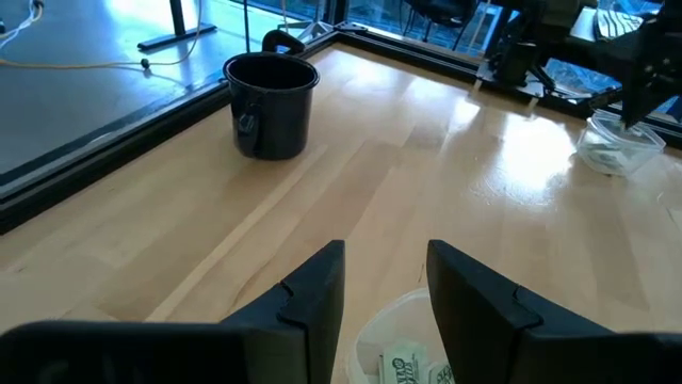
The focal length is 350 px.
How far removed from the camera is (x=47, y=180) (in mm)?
299

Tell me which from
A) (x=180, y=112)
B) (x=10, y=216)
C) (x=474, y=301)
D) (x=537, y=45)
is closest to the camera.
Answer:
(x=474, y=301)

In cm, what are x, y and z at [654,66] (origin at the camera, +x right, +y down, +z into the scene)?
(36.9, -15.2, 40.6)

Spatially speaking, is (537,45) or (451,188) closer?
(451,188)

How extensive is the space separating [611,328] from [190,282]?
0.363 meters

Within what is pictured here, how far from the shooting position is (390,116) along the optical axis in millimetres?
533

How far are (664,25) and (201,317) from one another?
0.574 meters

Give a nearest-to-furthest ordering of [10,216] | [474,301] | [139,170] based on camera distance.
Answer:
[474,301] → [10,216] → [139,170]

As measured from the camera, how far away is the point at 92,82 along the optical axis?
2.006 meters

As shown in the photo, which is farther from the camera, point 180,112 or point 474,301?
point 180,112

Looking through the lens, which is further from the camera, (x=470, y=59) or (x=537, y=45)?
(x=470, y=59)

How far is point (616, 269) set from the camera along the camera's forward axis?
364mm

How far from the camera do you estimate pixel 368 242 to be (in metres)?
0.329

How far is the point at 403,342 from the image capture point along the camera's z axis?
23.5cm

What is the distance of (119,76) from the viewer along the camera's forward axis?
2109 mm

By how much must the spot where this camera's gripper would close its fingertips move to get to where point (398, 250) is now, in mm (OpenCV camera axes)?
(41, 33, 219)

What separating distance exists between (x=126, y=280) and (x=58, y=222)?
8.9cm

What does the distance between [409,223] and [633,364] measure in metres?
0.327

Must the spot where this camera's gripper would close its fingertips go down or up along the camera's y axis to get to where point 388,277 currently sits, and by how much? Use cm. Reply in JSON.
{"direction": "down", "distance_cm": 5.3}

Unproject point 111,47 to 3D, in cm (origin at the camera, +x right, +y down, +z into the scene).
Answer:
(-159.4, -101.0, 233.7)

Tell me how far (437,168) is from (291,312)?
1.348 feet

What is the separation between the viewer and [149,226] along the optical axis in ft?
0.974

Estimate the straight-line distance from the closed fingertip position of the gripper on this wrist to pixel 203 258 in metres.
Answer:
0.216

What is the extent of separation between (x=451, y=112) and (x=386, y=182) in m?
0.254

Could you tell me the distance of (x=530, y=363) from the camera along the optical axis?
5.2 centimetres

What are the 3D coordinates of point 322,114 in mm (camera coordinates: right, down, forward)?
(-31, -116, 498)

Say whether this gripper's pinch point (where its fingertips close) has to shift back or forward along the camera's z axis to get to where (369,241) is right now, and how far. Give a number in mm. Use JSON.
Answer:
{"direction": "forward", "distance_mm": 220}
